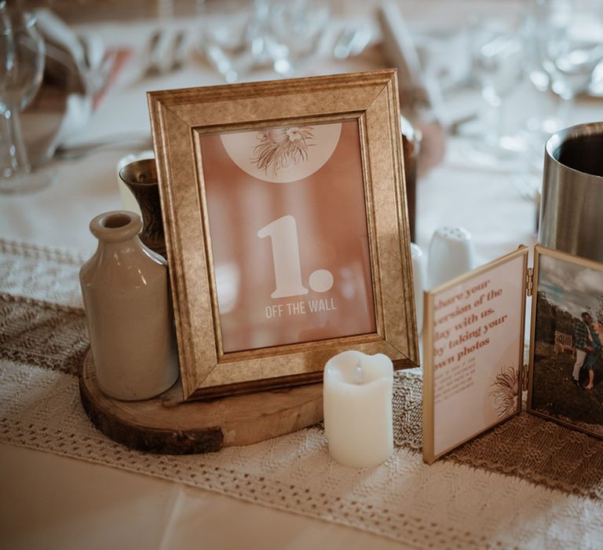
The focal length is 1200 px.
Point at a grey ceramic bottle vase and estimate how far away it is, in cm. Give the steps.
Position in the image: (128, 311)
Opposite edges: (114, 212), (140, 397)
Span in pixels = √((140 − 114)² + (397 − 212)²) = 187 px
True span ≈ 13.9 cm
Distance = focal length × true span ÷ span in pixels = 1200 × 13.9 ÷ 187 = 89.2 cm
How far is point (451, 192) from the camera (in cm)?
130.7
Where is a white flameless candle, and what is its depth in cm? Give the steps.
Position in the image: (359, 408)
Opposite edges: (356, 351), (361, 467)
Span in pixels = √((361 − 356)² + (467 − 351)²) = 116 px
True span ≈ 8.3 cm
Distance = focal length × true span ÷ span in pixels = 1200 × 8.3 ÷ 116 = 85.9 cm
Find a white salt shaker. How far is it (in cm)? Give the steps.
Position in the image: (449, 254)
Opposite edges: (433, 287), (462, 227)
Span in pixels = √((462 − 433)² + (287 − 227)²) = 67 px
True span ≈ 5.7 cm
Distance = focal length × true span ÷ span in pixels = 1200 × 5.7 ÷ 67 = 102.1 cm
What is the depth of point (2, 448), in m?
0.909
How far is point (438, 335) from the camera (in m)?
0.834
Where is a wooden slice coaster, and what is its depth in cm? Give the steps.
Position in the image: (199, 417)
Opposite edges: (86, 412), (322, 417)
Span in pixels = √((322 − 86)² + (417 − 412)²) = 236 px
True span ≈ 17.7 cm
Distance = focal length × true span ÷ span in pixels = 1200 × 17.7 ÷ 236 = 90.0 cm
